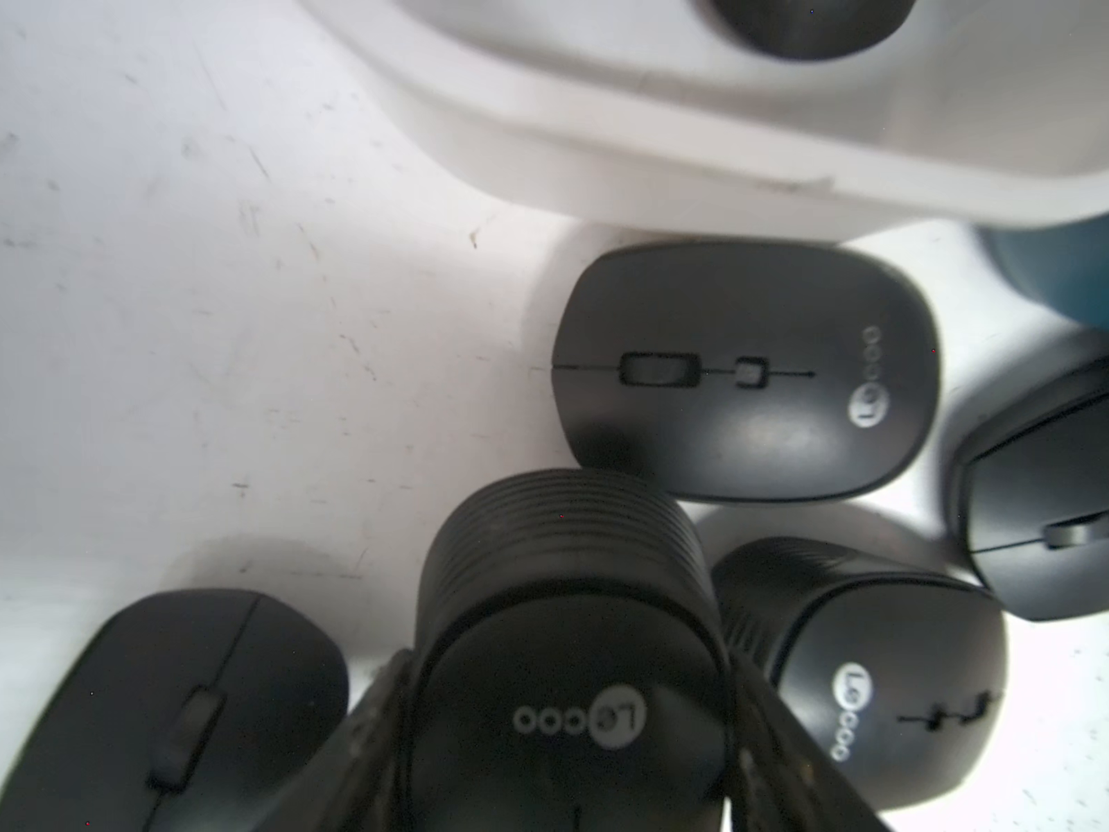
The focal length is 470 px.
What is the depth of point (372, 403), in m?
0.115
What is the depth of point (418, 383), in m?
0.117
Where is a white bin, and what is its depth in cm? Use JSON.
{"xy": [728, 128], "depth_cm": 5.8}
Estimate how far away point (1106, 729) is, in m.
0.155
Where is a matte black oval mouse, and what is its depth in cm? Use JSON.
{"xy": [746, 362], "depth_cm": 10.0}
